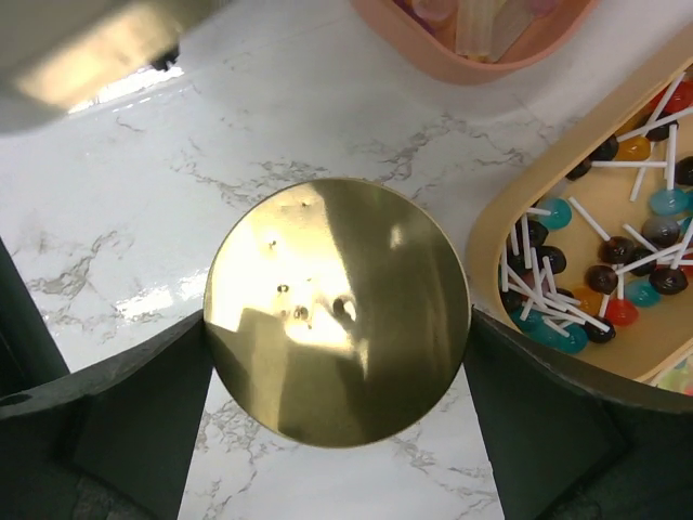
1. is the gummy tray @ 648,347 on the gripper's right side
Yep
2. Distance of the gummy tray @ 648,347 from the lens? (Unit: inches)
7.8 inches
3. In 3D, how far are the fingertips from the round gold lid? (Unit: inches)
1.0 inches
